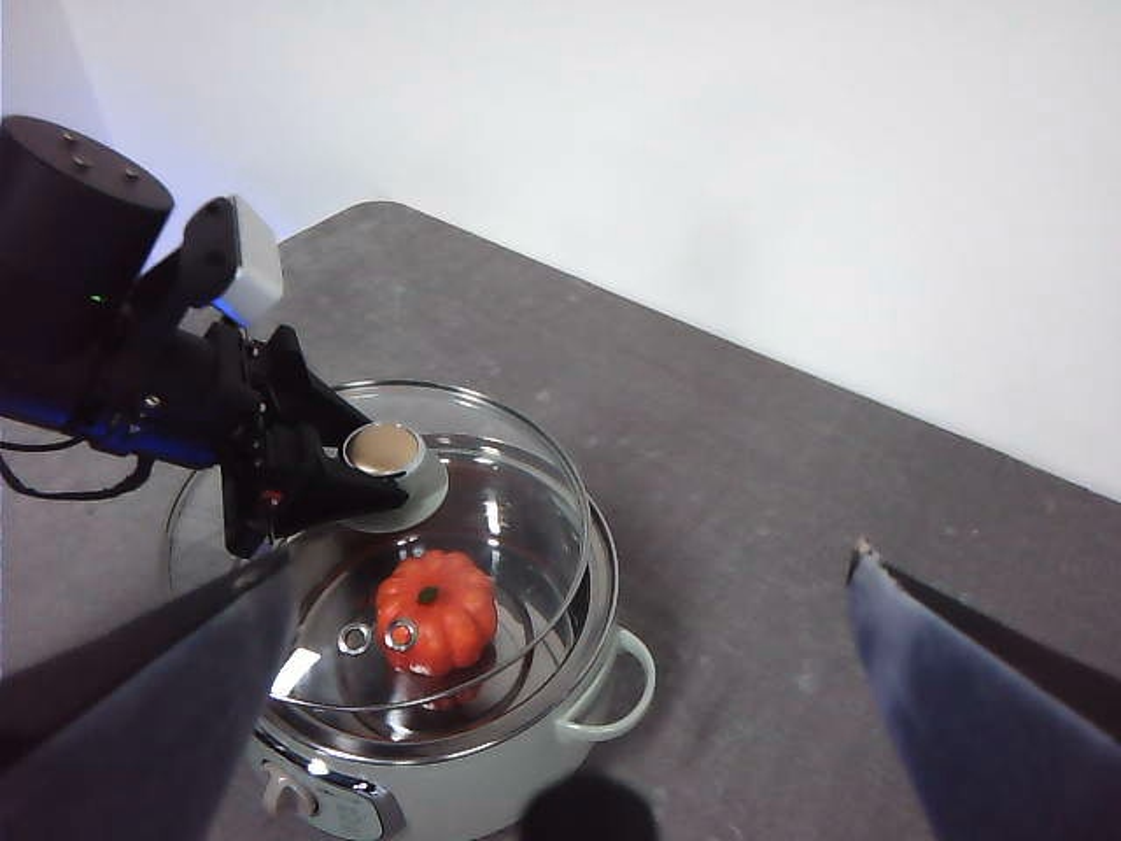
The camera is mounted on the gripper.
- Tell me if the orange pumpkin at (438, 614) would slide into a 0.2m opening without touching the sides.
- Yes
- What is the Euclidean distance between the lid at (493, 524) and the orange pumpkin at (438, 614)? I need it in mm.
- 89mm
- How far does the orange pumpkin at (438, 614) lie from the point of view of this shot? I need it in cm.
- 49.0cm
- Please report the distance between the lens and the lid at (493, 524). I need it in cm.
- 56.2cm
